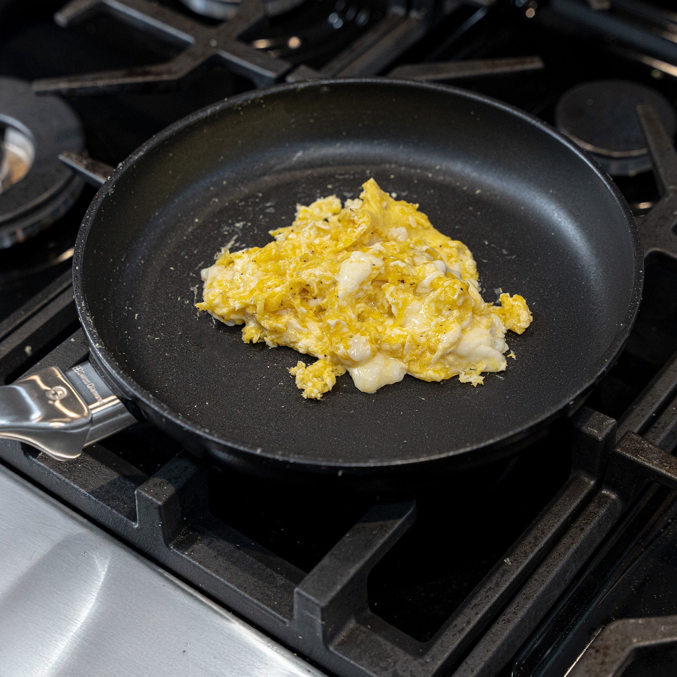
Tip to tip, the scrambled egg measures about 6.2 inches.
Tip to tip, the pan rim measures about 9.8 inches.
